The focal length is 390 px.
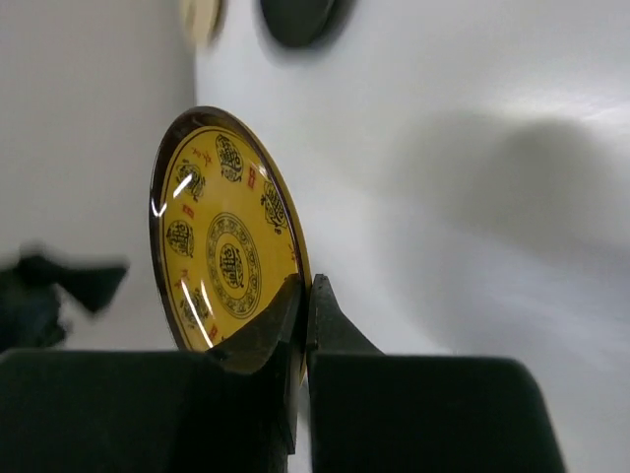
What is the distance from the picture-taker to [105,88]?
0.62m

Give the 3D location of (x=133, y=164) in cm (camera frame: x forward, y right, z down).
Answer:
(67.7, -33.6, -12.3)

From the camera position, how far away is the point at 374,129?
299 mm

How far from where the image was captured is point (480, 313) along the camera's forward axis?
24.4cm

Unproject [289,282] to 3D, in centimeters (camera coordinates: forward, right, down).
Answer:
(13.0, -1.1, 1.6)

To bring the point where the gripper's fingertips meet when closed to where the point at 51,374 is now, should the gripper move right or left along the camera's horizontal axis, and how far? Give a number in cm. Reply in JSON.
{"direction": "left", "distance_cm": 1.7}

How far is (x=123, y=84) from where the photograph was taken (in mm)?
632

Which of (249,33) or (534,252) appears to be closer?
(534,252)

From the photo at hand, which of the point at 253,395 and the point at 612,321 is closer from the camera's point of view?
the point at 253,395

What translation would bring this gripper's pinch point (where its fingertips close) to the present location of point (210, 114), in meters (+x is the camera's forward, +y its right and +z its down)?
(0.028, -0.046, -0.074)

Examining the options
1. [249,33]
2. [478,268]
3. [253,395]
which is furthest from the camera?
[249,33]

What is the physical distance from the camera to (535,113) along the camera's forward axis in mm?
198

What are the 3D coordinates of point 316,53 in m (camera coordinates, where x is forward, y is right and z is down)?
(0.345, -0.007, -0.161)

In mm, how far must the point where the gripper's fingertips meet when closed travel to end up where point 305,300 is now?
28

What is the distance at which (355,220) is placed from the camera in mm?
335

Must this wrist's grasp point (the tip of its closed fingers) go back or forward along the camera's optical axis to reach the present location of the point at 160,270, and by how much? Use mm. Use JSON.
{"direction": "forward", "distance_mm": 83}

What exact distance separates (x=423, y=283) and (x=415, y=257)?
1.9 cm

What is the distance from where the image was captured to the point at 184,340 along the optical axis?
0.22 meters

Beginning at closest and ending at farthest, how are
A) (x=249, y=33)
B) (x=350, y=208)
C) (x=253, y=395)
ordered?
(x=253, y=395), (x=350, y=208), (x=249, y=33)

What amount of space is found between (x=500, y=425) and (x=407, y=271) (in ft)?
0.88

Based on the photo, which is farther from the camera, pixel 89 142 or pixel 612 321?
pixel 89 142

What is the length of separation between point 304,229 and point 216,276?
214 millimetres

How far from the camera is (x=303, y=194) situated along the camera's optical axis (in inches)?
15.74

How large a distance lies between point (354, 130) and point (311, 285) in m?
0.21

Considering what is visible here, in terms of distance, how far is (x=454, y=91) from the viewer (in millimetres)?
236

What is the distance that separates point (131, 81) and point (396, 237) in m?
0.57

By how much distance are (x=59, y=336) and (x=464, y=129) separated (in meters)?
0.40
